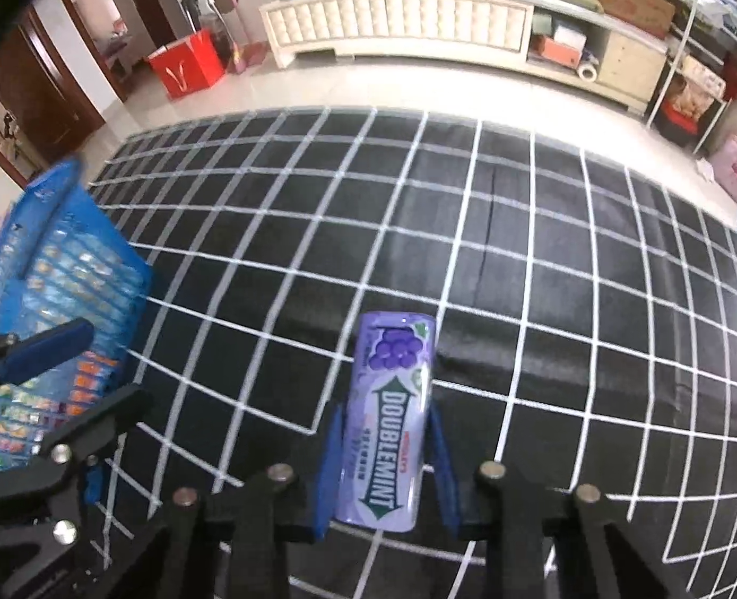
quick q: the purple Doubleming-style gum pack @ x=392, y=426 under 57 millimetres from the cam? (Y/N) N
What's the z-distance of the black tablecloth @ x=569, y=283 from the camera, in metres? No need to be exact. 0.21
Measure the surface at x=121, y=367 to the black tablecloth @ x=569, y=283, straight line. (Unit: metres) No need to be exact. 0.38
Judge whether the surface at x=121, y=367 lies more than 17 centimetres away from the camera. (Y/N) Y
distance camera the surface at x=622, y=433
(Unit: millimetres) 157
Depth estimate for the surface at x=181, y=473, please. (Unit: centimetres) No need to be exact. 18
